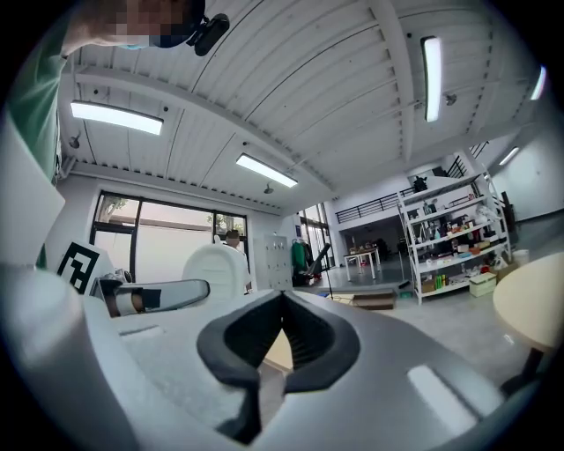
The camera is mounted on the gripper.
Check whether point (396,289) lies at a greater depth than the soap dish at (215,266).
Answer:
Yes
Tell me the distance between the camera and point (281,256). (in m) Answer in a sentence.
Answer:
Point (281,256) sits about 3.37 metres away.
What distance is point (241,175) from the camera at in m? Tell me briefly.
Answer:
About 2.48 metres.
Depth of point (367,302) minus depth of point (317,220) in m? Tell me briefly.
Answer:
Just about -3.69 metres.
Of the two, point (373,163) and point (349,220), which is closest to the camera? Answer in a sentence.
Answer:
Point (373,163) is the nearer one.
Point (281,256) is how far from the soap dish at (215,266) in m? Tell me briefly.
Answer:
Just about 3.29 metres.
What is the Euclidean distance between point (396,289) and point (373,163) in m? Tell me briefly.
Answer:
About 2.78 metres apart.
